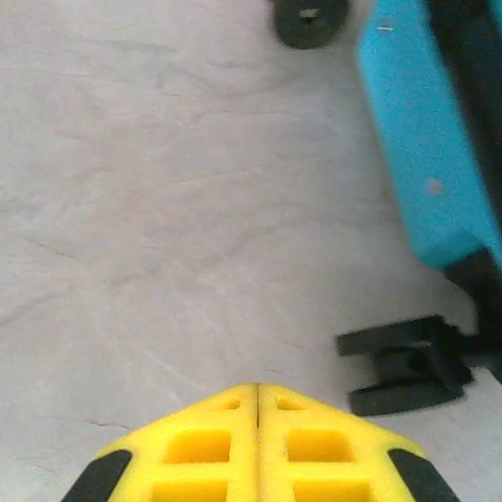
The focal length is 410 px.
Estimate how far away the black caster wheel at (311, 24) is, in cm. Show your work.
True size: about 5.1 cm
Edges: (274, 24), (343, 24)
Size in pixels = 343 - 274 = 69 px
Distance from the camera = focal length * true size / size in pixels = 410 * 5.1 / 69 = 30.3 cm
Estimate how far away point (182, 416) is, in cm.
7.4
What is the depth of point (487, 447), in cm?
22.7
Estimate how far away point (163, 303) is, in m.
0.251
